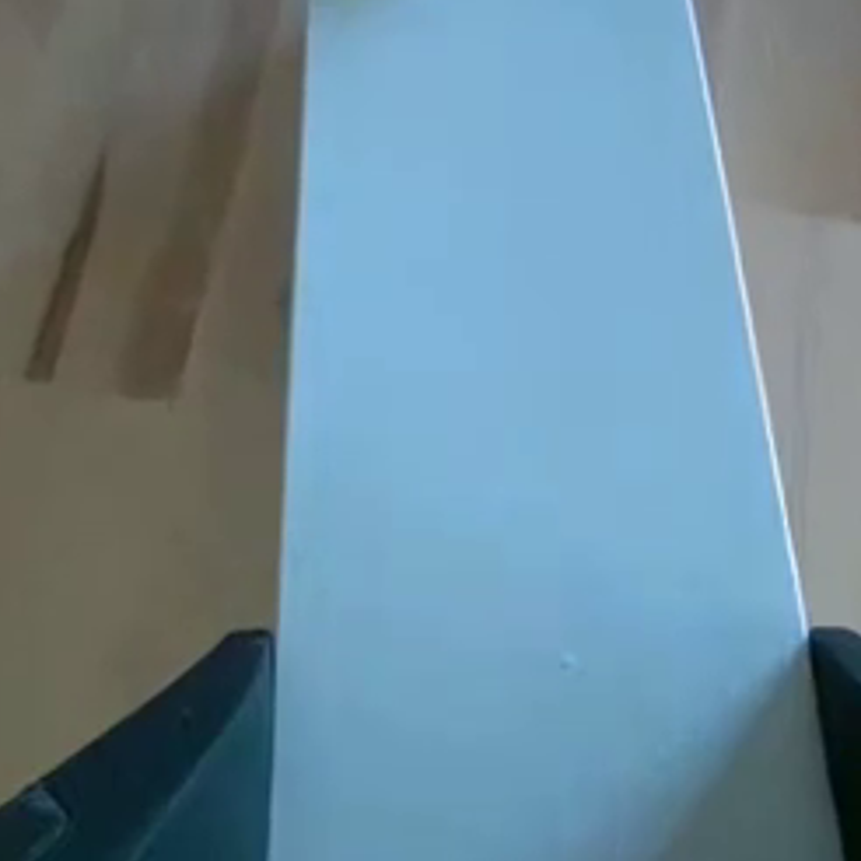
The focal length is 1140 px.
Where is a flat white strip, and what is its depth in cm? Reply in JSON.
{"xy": [519, 568], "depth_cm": 10.3}
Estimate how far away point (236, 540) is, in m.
0.187
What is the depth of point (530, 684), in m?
0.097
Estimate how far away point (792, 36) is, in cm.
22.2
